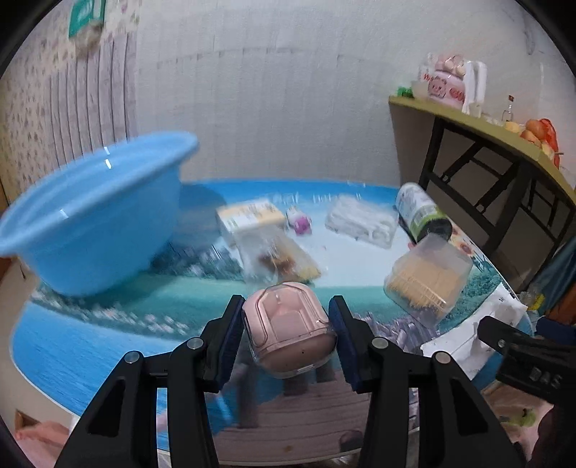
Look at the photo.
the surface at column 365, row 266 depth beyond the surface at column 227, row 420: 4.3 inches
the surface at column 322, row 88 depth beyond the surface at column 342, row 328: 19.4 inches
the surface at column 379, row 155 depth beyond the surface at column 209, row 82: 7.7 inches
